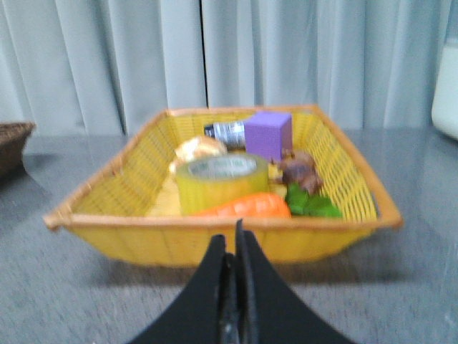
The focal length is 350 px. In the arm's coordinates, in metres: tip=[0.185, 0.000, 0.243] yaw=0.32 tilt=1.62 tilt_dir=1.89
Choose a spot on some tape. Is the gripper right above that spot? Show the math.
Tape: pixel (220, 181)
Spot straight below the gripper: below the image
Error right in the image ≈ -0.016 m
Error up in the image ≈ 0.244 m
Image right, in the arm's axes = (cos(yaw), sin(yaw)) = (cos(0.32), sin(0.32)) = (0.949, 0.315)
Image up, in the arm's axes = (-sin(yaw), cos(yaw)) = (-0.315, 0.949)
Move = error right × image right + error up × image up = -0.016 × (0.949, 0.315) + 0.244 × (-0.315, 0.949) = (-0.092, 0.227) m
Target = tip + move = (0.185, 0.000) + (-0.092, 0.227) = (0.093, 0.227) m
Distance to move = √((-0.092)² + 0.227²) = 0.245 m
Lined up (within 0.02 m)? 0.245 ≥ 0.02, so no
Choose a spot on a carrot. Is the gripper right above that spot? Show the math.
Carrot: pixel (247, 206)
Spot straight below the gripper: below the image
Error right in the image ≈ 0.010 m
Error up in the image ≈ 0.218 m
Image right, in the arm's axes = (cos(yaw), sin(yaw)) = (cos(0.32), sin(0.32)) = (0.949, 0.315)
Image up, in the arm's axes = (-sin(yaw), cos(yaw)) = (-0.315, 0.949)
Move = error right × image right + error up × image up = 0.010 × (0.949, 0.315) + 0.218 × (-0.315, 0.949) = (-0.059, 0.210) m
Target = tip + move = (0.185, 0.000) + (-0.059, 0.210) = (0.126, 0.210) m
Distance to move = √((-0.059)² + 0.210²) = 0.218 m
Lined up (within 0.02 m)? 0.218 ≥ 0.02, so no
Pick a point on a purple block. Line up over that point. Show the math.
Purple block: pixel (269, 134)
Spot straight below the gripper: below the image
Error right in the image ≈ 0.054 m
Error up in the image ≈ 0.424 m
Image right, in the arm's axes = (cos(yaw), sin(yaw)) = (cos(0.32), sin(0.32)) = (0.949, 0.315)
Image up, in the arm's axes = (-sin(yaw), cos(yaw)) = (-0.315, 0.949)
Move = error right × image right + error up × image up = 0.054 × (0.949, 0.315) + 0.424 × (-0.315, 0.949) = (-0.082, 0.419) m
Target = tip + move = (0.185, 0.000) + (-0.082, 0.419) = (0.103, 0.419) m
Distance to move = √((-0.082)² + 0.419²) = 0.427 m
Lined up to begin with (within 0.02 m)? 0.427 ≥ 0.02, so no
